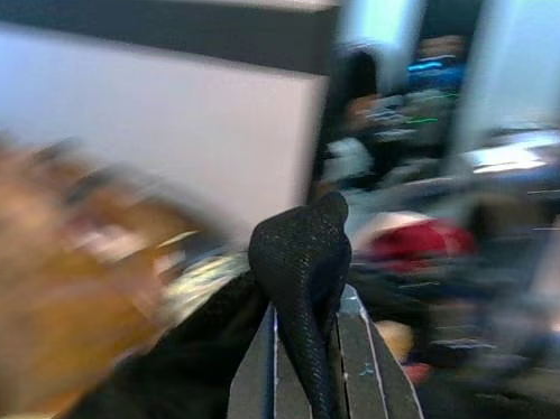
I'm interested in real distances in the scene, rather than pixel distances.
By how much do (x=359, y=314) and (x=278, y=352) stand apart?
19 mm

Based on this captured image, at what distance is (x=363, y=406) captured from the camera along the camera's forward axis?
68 mm

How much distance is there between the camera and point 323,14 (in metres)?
0.83

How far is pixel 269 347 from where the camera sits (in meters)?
0.08

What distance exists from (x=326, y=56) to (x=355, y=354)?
0.83 metres

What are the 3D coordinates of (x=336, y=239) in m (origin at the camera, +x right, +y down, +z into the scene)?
(0.011, 0.006, 0.092)

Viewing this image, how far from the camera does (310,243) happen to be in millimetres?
91

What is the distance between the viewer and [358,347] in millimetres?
78

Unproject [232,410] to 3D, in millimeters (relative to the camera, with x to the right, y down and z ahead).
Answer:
(-7, 31, 69)

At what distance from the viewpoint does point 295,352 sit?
0.07m

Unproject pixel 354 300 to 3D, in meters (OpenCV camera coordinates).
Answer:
(0.015, 0.018, 0.091)

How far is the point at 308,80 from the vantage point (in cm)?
87.3

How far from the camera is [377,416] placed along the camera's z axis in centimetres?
6.6

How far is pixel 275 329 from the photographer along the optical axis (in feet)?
0.26
